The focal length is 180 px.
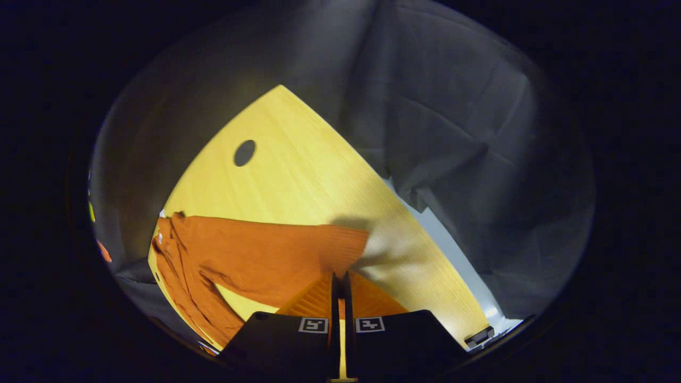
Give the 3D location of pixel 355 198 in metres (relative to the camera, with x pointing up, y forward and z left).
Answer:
(-0.003, 0.188, -0.016)

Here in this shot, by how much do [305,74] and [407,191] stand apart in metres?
0.819

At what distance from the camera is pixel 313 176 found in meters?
0.207

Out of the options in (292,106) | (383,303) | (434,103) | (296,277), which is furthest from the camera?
(434,103)

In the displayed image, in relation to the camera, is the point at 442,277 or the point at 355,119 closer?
the point at 442,277

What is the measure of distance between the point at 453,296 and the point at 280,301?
217 mm

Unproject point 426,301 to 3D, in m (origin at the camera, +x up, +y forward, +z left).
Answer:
(-0.133, 0.139, -0.095)

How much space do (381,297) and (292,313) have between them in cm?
5.8

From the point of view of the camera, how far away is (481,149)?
367 millimetres

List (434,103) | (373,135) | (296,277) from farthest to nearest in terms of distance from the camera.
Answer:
(373,135), (434,103), (296,277)

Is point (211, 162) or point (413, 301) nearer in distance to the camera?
point (413, 301)

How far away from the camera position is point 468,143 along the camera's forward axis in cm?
39.5

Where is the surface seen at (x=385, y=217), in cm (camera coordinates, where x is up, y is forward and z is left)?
(-2.6, 17.5, -4.7)

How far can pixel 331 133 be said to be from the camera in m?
0.217

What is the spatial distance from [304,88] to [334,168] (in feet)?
1.016

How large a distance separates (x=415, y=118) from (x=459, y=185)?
1.114ft

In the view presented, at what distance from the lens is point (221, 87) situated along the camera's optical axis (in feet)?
0.674

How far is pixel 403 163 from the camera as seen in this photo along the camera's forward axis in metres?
0.735

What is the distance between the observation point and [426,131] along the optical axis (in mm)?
499

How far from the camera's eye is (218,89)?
204 millimetres

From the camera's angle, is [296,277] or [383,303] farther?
[296,277]

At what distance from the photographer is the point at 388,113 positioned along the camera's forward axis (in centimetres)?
55.3

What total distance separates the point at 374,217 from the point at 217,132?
1.321 ft
